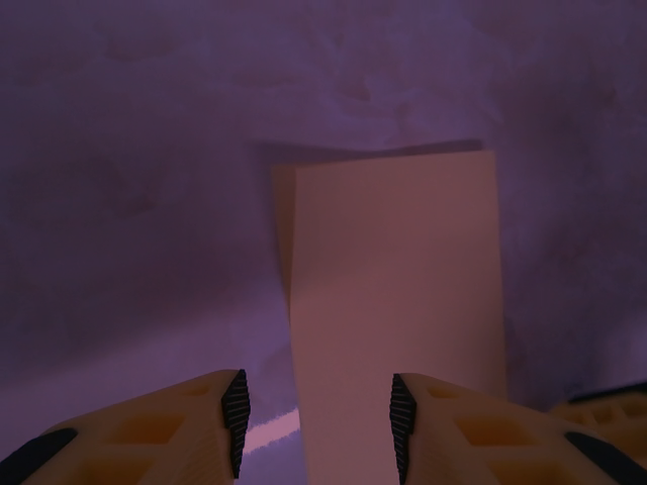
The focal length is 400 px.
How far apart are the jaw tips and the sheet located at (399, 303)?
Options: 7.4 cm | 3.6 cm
7.4 cm

